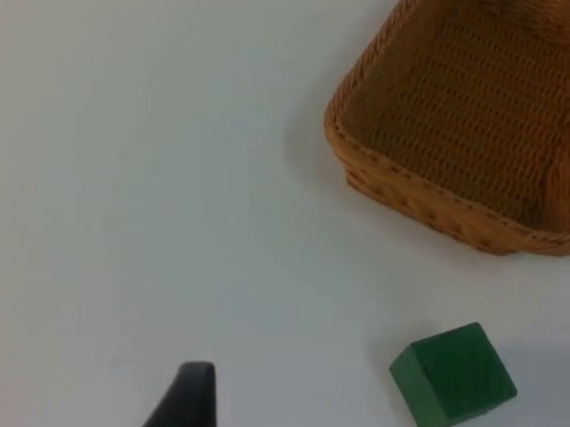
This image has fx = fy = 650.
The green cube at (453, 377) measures 6.5 centimetres across.
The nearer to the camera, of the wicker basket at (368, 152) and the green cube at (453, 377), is the green cube.
